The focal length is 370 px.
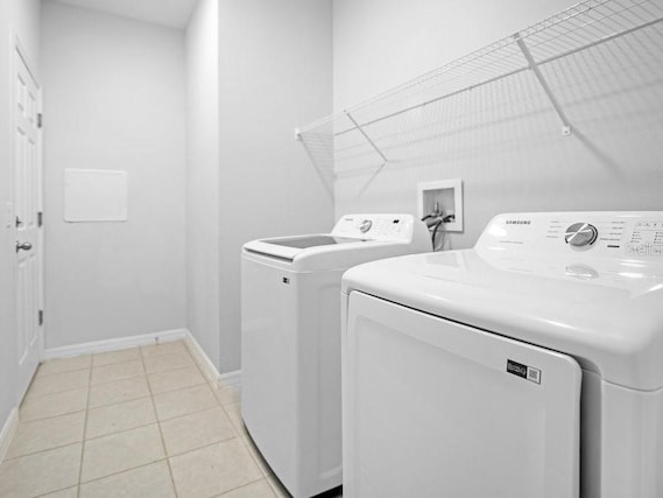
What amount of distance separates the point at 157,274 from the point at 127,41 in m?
1.87

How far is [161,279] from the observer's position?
3.08 metres

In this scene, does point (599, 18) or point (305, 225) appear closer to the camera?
point (599, 18)

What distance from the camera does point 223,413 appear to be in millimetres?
2008

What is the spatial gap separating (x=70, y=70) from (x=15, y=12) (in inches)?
31.5

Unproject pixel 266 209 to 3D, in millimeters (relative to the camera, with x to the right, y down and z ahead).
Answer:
(-425, -258, 2371)

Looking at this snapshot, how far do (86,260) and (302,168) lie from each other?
185 cm

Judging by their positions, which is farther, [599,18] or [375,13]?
[375,13]

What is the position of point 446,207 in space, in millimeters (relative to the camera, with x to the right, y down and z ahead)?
(545, -199, 1752)

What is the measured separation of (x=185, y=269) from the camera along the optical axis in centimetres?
315

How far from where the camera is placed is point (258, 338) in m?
1.58

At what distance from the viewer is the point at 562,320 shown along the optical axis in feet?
1.80

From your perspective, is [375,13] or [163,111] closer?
[375,13]

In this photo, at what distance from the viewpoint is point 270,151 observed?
237 cm

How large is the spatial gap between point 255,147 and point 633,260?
77.6 inches

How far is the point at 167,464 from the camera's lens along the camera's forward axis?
159cm

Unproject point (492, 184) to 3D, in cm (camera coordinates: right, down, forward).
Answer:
(66, -27, 154)

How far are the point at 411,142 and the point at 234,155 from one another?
41.9 inches

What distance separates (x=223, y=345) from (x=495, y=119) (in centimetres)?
192

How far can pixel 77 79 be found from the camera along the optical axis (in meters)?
2.71

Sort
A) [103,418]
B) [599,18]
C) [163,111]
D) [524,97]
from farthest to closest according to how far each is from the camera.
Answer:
[163,111]
[103,418]
[524,97]
[599,18]

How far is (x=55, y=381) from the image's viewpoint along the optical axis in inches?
92.4

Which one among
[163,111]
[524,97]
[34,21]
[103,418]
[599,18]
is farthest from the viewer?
[163,111]
